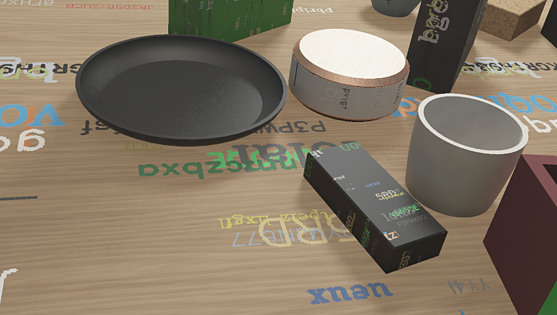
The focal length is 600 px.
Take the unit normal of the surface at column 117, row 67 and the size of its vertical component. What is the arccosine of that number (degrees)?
31°
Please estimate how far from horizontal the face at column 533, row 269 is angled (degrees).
90°
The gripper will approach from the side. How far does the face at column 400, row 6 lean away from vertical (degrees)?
26°
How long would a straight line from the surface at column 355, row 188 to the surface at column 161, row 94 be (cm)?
16.0 centimetres
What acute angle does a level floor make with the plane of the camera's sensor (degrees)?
54°
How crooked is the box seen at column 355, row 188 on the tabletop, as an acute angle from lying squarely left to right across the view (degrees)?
62°
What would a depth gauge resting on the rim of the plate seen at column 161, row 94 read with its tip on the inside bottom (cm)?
1.4 centimetres
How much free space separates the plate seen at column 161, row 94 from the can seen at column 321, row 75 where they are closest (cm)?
0.8 centimetres
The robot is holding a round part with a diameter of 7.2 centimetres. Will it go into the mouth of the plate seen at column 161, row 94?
Yes
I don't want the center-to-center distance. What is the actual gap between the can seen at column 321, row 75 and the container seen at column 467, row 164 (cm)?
4.6 centimetres
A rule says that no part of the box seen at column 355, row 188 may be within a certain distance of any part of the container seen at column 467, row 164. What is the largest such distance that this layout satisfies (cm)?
1.6 centimetres
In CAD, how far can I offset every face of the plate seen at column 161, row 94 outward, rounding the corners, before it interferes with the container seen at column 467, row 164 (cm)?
8.5 centimetres
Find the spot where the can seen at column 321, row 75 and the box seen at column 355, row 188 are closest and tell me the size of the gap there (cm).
4.8 centimetres
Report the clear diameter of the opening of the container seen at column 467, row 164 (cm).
5.7 centimetres
